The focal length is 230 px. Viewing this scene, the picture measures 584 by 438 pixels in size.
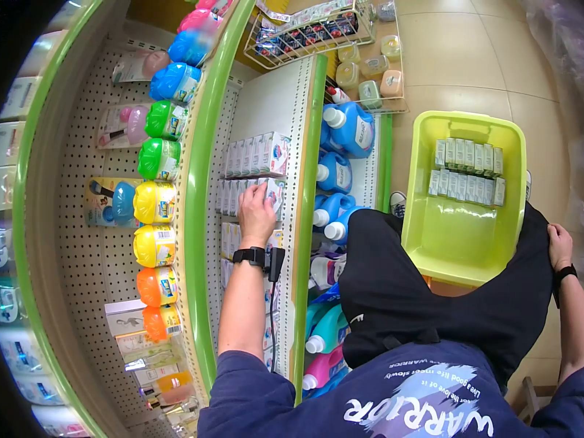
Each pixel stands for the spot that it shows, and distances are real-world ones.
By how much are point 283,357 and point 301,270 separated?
0.925 ft

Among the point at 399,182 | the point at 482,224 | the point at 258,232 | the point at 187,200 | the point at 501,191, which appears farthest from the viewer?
the point at 399,182

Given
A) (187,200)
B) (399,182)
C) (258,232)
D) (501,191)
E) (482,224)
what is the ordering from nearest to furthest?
1. (187,200)
2. (258,232)
3. (501,191)
4. (482,224)
5. (399,182)

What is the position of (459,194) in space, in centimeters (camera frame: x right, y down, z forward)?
(60.3, -9.8, 64.5)

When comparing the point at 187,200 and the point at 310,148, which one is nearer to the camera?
the point at 187,200

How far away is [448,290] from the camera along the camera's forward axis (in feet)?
1.629

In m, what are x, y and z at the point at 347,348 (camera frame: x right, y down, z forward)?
(0.103, 0.255, 0.380)

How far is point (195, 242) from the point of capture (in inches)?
12.02

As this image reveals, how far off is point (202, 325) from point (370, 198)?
27.56 inches

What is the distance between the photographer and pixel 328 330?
25.19 inches

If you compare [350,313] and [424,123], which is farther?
[424,123]

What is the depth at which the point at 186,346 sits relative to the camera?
34.8cm

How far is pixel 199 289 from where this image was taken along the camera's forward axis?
12.22 inches

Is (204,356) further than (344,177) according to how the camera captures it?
No

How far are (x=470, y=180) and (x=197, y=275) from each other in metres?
0.877

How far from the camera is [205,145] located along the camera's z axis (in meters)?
0.305

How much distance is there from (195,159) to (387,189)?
0.715 metres

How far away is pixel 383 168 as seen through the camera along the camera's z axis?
789mm

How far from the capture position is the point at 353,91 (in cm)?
81.1

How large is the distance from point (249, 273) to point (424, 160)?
725mm

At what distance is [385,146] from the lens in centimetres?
79.4

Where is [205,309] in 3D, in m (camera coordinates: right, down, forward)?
(-0.140, 0.138, 0.314)

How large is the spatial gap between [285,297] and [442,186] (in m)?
0.672
